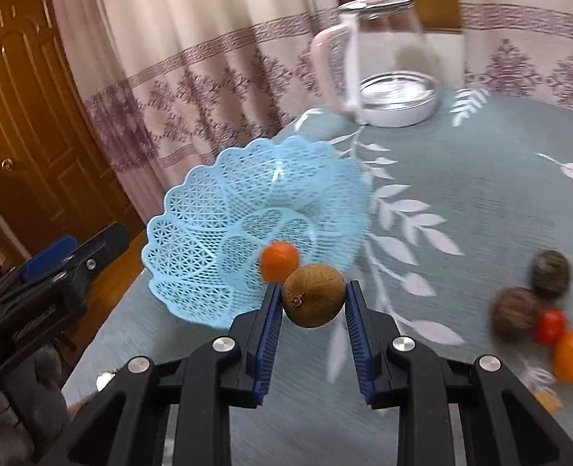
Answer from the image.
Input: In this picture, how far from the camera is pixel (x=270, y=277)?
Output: 21.9 centimeters
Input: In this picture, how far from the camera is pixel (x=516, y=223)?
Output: 20.8 centimeters
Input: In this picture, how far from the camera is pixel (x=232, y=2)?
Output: 53.7 centimeters
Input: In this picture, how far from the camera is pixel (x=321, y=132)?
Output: 41.8 centimeters
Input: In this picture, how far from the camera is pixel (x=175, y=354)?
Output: 22.9 centimeters
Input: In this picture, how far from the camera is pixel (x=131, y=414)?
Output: 4.8 centimeters
